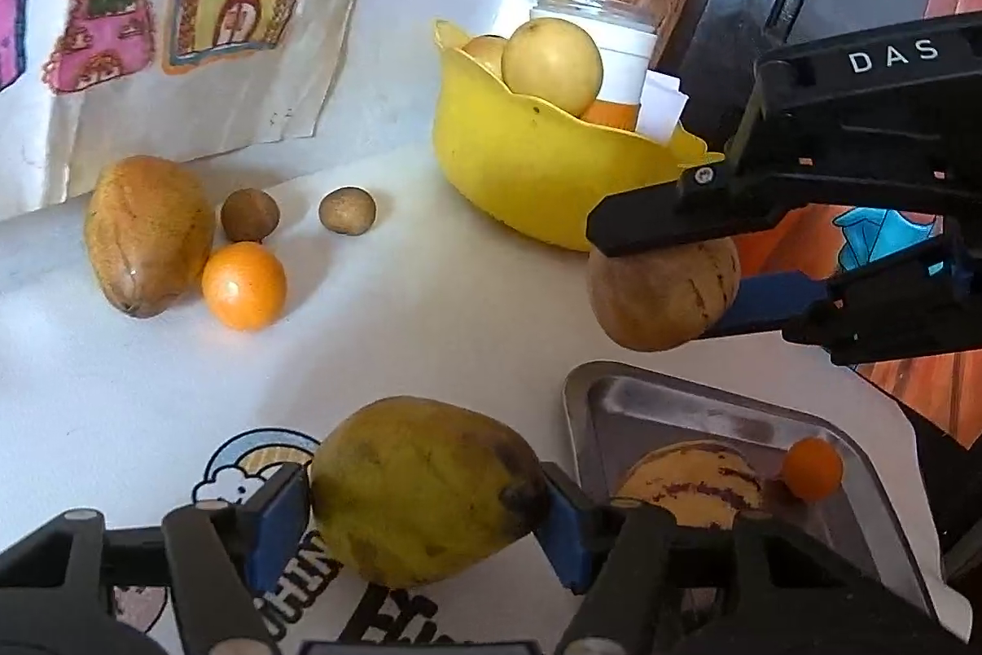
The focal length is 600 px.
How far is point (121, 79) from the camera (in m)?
0.197
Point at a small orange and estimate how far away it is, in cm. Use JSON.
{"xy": [813, 469], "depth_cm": 24.0}
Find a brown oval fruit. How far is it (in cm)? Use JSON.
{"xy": [148, 233], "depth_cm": 20.0}
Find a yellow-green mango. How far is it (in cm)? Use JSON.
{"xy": [425, 490], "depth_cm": 12.3}
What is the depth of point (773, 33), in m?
0.539
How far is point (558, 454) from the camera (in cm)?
23.5
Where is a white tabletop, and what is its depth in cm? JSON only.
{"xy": [6, 388], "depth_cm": 16.8}
